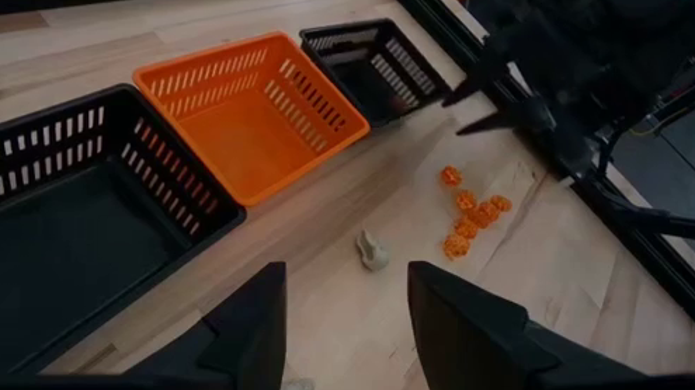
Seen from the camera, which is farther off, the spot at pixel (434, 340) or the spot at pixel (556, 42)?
the spot at pixel (556, 42)
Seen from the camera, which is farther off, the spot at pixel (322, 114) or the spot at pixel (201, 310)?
the spot at pixel (322, 114)
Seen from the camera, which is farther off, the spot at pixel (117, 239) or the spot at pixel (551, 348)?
the spot at pixel (117, 239)
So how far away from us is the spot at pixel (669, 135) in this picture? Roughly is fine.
368 centimetres
